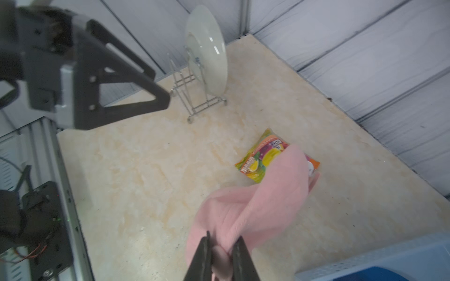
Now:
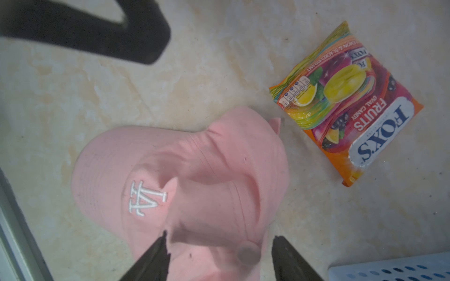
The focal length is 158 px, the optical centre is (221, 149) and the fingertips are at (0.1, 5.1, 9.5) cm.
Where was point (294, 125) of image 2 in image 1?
[252, 181]
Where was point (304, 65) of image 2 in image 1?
[251, 150]
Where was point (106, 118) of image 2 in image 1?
[147, 192]
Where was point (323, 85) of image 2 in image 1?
[261, 160]
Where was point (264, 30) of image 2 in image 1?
[229, 136]
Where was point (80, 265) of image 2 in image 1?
out of view
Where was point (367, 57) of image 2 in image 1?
[280, 143]
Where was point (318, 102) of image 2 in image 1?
[260, 168]
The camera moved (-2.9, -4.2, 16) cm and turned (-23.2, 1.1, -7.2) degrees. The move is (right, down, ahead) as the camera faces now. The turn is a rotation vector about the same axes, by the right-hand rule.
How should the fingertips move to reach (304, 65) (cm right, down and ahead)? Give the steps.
Same point in image 1: (251, 150)
Lens distortion: small
With the camera's turn undone = (251, 150) rotated by (23.2, -1.1, 7.2) degrees = (254, 87)
Parallax in x = 254 - 304 = -50 px
Pixels from centre = 254 - 221 = 33 px
Depth = (focal length × move right - pixels from centre × move ahead) / parallax = (158 × (-2.9) - 33 × 16) / (-50) = (-458.2 - 528) / (-50) = -986.2 / (-50) = 19.7 cm
Right of the camera ≈ 10.4 cm
Down from the camera ≈ -9.9 cm
Offset = (right, down, depth) - fingertips = (10.4, -9.9, 19.7) - (0.1, 5.1, 9.5) = (10.3, -15.0, 10.2) cm
Would closing now pinch that exact spot? no
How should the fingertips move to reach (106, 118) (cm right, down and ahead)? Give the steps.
Same point in image 1: (147, 192)
Lens distortion: small
With the camera's turn undone = (147, 192) rotated by (23.2, -1.1, 7.2) degrees = (144, 117)
Parallax in x = 144 - 106 = 38 px
Pixels from centre = 144 - 221 = -77 px
Depth = (focal length × move right - pixels from centre × move ahead) / parallax = (158 × (-2.9) - (-77) × 16) / 38 = (-458.2 - (-1232)) / 38 = 773.8 / 38 = 20.4 cm
Right of the camera ≈ -15.0 cm
Down from the camera ≈ -3.7 cm
Offset = (right, down, depth) - fingertips = (-15.0, -3.7, 20.4) - (0.1, 5.1, 9.5) = (-15.1, -8.8, 10.9) cm
Would closing now pinch that exact spot? no
